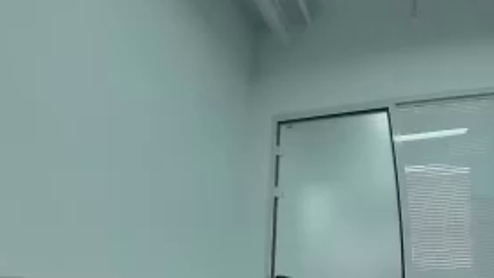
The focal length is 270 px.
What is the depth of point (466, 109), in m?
1.739
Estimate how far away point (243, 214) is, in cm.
207.7
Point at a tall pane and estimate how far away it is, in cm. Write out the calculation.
Position in the image: (337, 205)
Opposite edges: (275, 202), (398, 202)
Size in the image = 398 - 275 = 123 px
True size ≈ 90.0 cm
Depth = focal length · true size / size in the image = 270 · 90.0 / 123 = 197.6 cm
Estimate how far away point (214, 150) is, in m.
1.867
